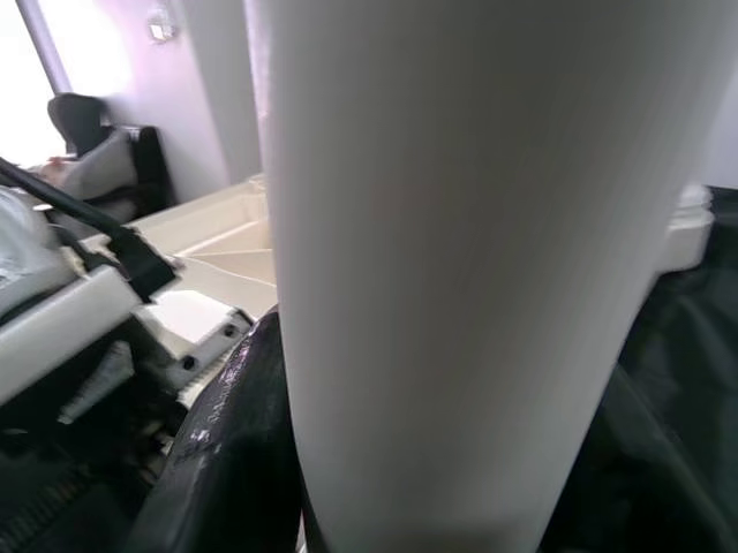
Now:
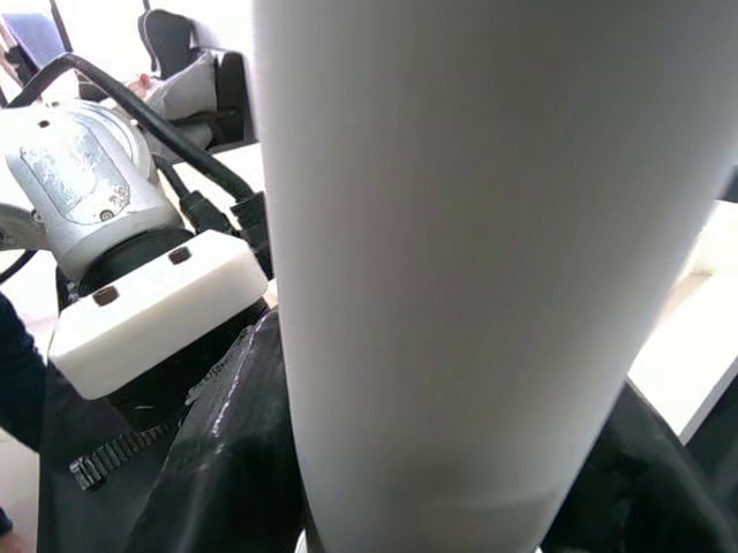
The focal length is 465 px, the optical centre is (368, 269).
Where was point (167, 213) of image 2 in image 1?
[63, 273]
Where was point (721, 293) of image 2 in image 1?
hidden
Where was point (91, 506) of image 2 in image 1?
out of view
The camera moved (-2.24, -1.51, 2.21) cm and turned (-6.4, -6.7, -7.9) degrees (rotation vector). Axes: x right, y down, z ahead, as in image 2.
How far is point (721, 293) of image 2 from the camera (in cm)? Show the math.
Match in image 1: hidden, so can't triangulate
Depth ≈ 30.0 cm
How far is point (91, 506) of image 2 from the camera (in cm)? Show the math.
Match in image 1: out of view, so can't triangulate
Depth ≈ 19.8 cm
